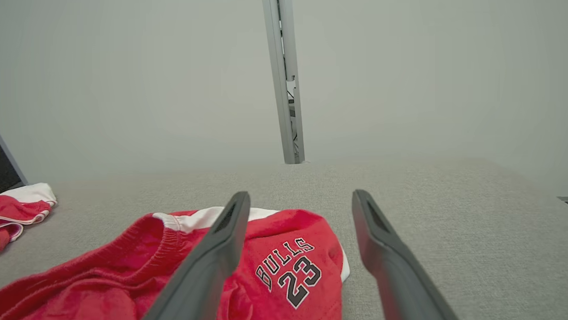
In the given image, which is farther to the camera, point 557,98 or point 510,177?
point 557,98

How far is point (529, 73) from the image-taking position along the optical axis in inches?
24.15

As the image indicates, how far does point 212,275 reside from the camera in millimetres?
71

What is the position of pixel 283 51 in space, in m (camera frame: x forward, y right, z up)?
(0.664, -0.001, 0.286)

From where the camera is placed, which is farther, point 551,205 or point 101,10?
point 101,10

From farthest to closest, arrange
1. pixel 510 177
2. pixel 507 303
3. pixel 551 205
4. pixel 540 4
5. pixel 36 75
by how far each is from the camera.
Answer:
pixel 36 75
pixel 540 4
pixel 510 177
pixel 551 205
pixel 507 303

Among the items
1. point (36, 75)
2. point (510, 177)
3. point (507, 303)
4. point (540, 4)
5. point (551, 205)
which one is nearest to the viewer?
point (507, 303)

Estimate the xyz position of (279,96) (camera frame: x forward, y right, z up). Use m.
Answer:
(0.715, -0.013, 0.179)

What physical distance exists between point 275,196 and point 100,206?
28.4 centimetres

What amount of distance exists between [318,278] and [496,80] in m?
0.754

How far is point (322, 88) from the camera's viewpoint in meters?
0.700

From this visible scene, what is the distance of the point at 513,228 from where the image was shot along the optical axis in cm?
27.3

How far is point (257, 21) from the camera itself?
632mm

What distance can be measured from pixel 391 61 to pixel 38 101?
102.8 centimetres

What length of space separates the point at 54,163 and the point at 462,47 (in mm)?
1280

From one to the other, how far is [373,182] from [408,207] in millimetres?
77

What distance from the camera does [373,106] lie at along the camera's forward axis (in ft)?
2.309

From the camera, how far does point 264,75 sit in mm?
689

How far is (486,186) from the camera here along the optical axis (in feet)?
1.169

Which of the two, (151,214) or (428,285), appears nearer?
(428,285)

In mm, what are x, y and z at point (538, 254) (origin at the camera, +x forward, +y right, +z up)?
(236, 256, -96)

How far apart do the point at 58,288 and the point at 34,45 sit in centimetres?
79.4

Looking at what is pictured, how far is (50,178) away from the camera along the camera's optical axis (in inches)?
34.93
